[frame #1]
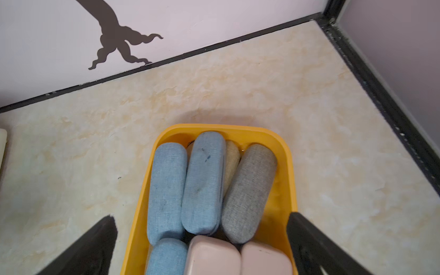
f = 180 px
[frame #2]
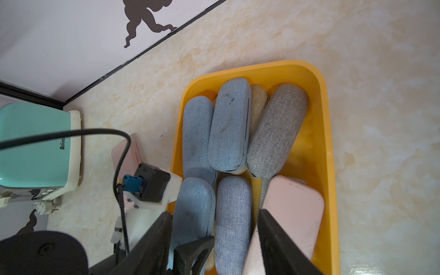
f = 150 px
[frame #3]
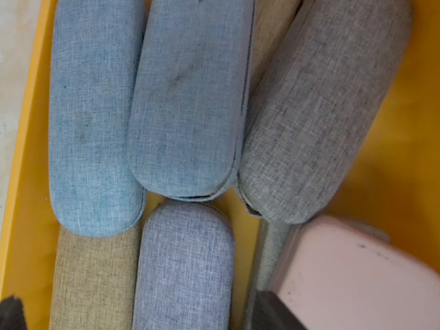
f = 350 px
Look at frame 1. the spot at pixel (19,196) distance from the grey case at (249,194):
567mm
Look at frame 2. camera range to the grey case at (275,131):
240mm
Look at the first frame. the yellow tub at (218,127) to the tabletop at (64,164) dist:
420mm
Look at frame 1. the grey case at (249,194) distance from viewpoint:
300mm
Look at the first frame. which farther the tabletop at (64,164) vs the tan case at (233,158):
the tabletop
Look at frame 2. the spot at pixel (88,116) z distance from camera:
604mm
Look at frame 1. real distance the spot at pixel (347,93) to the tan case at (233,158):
299mm
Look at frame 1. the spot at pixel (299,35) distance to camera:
504mm
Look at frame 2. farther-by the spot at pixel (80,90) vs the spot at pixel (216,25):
236mm
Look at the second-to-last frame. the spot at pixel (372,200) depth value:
227mm
